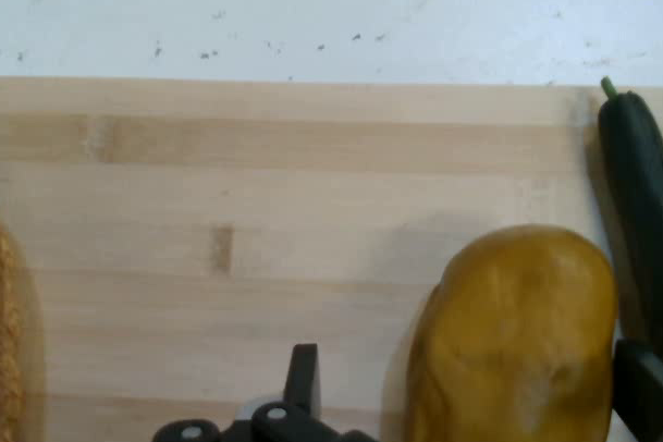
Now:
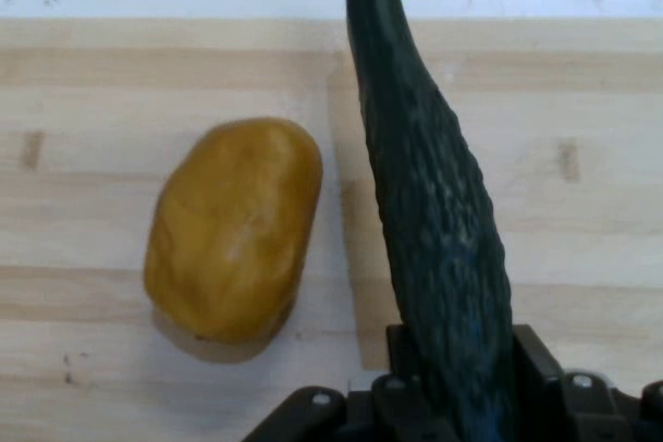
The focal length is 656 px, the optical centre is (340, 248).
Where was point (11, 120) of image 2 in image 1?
[191, 211]
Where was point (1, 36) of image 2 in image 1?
[165, 103]
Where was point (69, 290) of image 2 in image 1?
hidden
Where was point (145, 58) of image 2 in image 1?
[344, 132]
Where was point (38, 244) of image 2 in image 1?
[244, 373]
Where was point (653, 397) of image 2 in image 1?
out of view
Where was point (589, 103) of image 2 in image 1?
out of view
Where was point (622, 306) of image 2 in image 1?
out of view
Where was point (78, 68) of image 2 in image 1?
[265, 145]
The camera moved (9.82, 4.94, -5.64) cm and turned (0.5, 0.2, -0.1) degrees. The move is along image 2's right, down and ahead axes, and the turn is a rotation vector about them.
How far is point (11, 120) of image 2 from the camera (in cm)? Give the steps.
Same point in image 1: (191, 211)
Lens distortion: small
With the camera's turn undone = (191, 211) rotated by (-0.5, -0.2, 0.1) degrees = (189, 216)
Parallax in x = 189 - 11 = 178 px
Pixels from centre = 189 - 340 = -151 px
Depth = (focal length * move right - pixels from centre * move ahead) / parallax = (656 * 9.82 - (-151) * (-5.64)) / 178 = (6441.92 - 851.64) / 178 = 5590.28 / 178 = 31.4 cm
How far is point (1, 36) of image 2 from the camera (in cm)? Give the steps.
Same point in image 1: (165, 103)
Lens distortion: small
With the camera's turn undone = (165, 103) rotated by (-0.5, -0.2, 0.1) degrees = (163, 109)
Parallax in x = 163 - 1 = 162 px
Pixels from centre = 163 - 340 = -177 px
Depth = (focal length * move right - pixels from centre * move ahead) / parallax = (656 * 9.82 - (-177) * (-5.64)) / 162 = (6441.92 - 998.28) / 162 = 5443.64 / 162 = 33.6 cm
